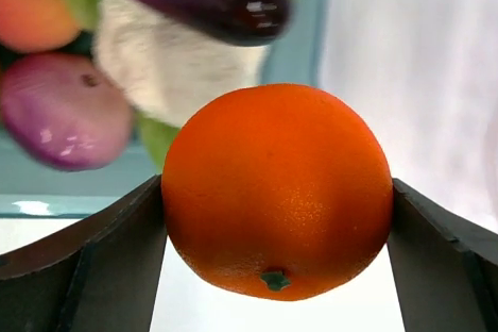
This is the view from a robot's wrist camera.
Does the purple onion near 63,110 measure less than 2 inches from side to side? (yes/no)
No.
